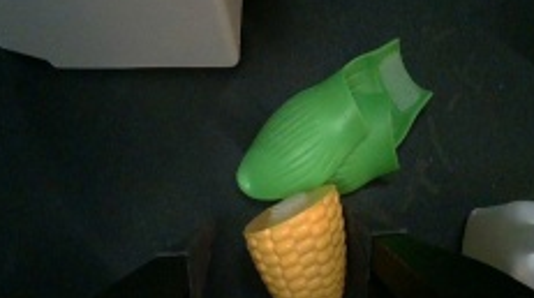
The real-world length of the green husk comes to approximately 8.2 cm.
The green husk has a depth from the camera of 14.7 cm.
